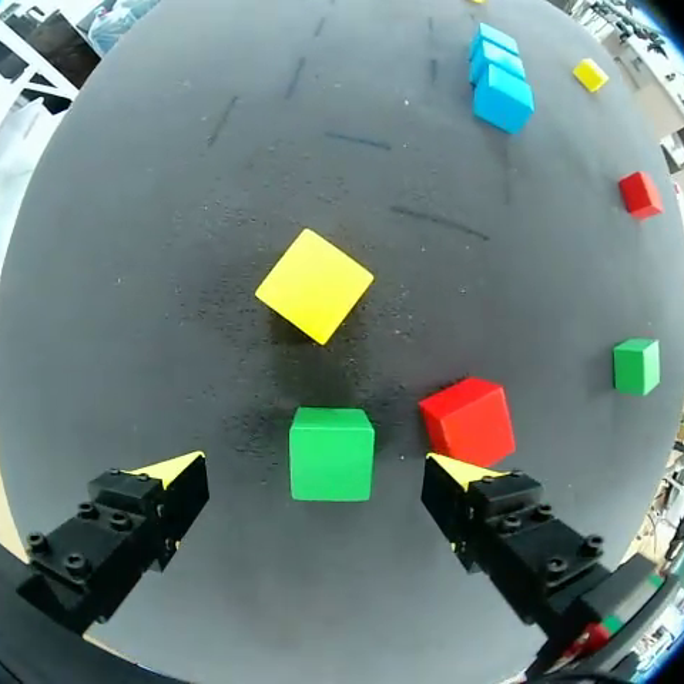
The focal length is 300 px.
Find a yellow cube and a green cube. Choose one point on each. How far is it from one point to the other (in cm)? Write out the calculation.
Yellow cube: at (315, 284), depth ~ 10.0 cm
Green cube: at (331, 441), depth ~ 10.2 cm
Difference across the image ~ 5.4 cm
Depth difference = 10.2 - 10.0 = 0.2 cm
Distance = sqrt(difference across the image**2 + depth difference**2) = sqrt(5.4**2 + 0.2**2) = 5.4 cm
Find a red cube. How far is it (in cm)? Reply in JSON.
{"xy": [466, 416], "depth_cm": 10.0}
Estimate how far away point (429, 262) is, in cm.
12.6
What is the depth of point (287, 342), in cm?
13.0
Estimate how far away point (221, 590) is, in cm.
13.4
